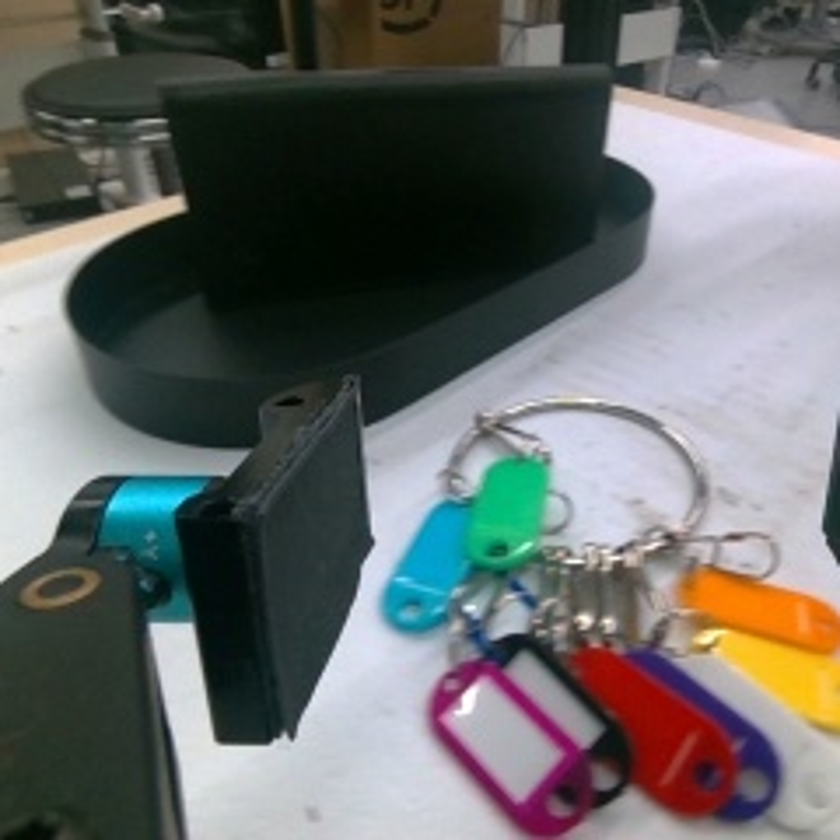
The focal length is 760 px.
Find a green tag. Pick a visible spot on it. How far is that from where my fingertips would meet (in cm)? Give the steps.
Where the fingertips would meet: at (597, 470), depth ≈ 11.4 cm
Green tag: at (509, 505), depth ≈ 23.0 cm
Forward = object depth − fingertip depth = 23.0 − 11.4 = 11.6 cm
Right of the fingertips ≈ -1.7 cm
Down from the fingertips ≈ 1.8 cm
Distance = √(forward² + right² + down²) = √(11.6² + (-1.7)² + 1.8²) = 11.9 cm
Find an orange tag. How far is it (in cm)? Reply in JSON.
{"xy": [747, 603], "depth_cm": 21.3}
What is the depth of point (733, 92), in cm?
308.6
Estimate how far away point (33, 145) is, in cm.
211.0
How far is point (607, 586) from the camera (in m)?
0.214
